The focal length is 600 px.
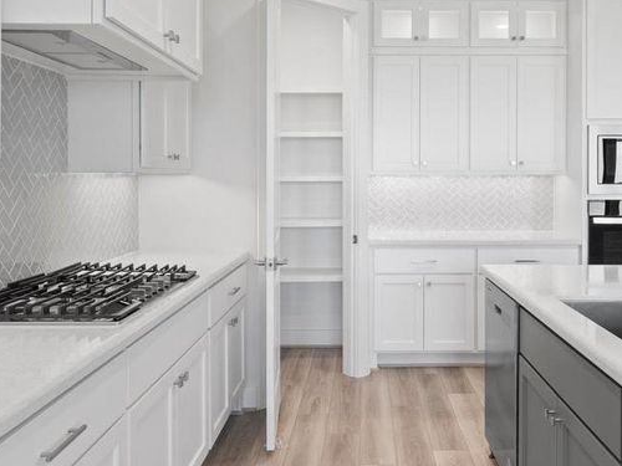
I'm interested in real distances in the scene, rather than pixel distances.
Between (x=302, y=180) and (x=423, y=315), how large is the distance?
1354 millimetres

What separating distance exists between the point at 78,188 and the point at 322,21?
2.59 meters

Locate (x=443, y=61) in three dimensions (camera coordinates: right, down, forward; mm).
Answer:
(963, -1246, 4222)

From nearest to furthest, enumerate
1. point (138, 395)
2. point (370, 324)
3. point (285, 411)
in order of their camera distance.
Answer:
point (138, 395)
point (285, 411)
point (370, 324)

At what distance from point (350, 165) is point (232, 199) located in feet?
2.93

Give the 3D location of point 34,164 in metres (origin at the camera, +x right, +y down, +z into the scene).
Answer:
(-1.07, -0.27, 2.45)

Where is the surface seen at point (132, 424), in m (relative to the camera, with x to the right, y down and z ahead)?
(-0.50, 0.54, 1.84)

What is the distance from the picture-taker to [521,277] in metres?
2.44

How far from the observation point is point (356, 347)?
4.04m

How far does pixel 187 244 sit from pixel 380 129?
5.50 ft

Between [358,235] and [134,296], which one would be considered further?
[358,235]

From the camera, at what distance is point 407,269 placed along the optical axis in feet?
13.6

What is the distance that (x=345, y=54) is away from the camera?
3945 millimetres

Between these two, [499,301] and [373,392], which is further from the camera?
[373,392]

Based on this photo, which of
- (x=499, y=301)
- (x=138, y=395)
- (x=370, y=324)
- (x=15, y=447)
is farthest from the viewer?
(x=370, y=324)

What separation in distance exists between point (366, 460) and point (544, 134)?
2.63 m

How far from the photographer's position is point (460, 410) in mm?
3448

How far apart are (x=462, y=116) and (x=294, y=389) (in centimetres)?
221

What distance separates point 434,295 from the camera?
4.15 m

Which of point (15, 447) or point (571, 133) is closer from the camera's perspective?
point (15, 447)

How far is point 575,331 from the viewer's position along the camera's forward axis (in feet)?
5.28

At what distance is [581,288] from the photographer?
2.17 m

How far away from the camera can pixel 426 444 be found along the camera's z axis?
3032 millimetres
